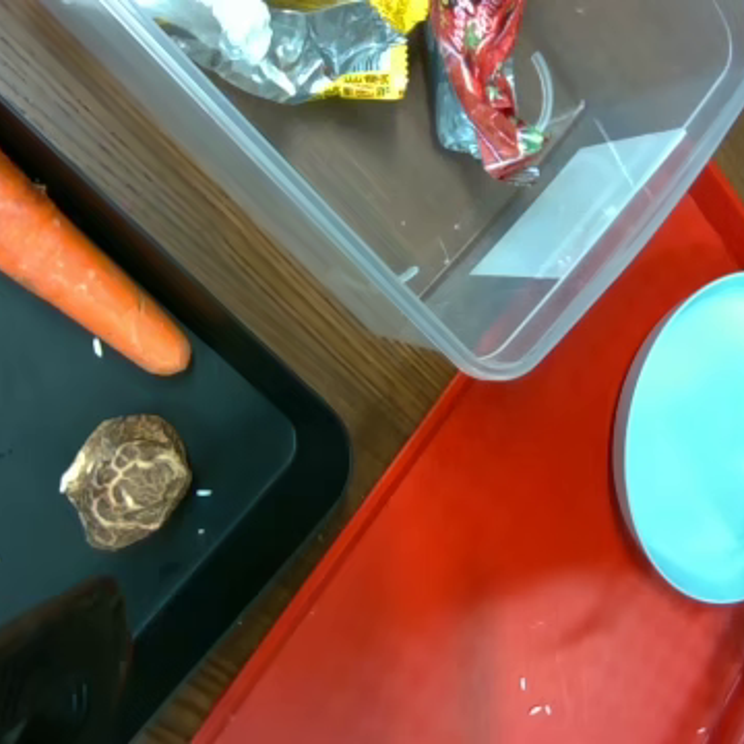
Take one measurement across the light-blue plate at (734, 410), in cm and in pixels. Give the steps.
True size ≈ 18.6 cm
Edges: (733, 275), (733, 602)
Size in the image = 602 − 275 = 327 px
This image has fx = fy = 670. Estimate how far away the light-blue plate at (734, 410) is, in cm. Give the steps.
Depth = focal length × true size ÷ size in the image = 670 × 18.6 ÷ 327 = 38.1 cm
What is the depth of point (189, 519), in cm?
25.5
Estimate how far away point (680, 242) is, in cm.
36.4
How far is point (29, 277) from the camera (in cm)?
20.8
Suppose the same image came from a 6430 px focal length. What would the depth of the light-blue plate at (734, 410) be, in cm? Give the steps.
Depth = focal length × true size ÷ size in the image = 6430 × 18.6 ÷ 327 = 365.7 cm
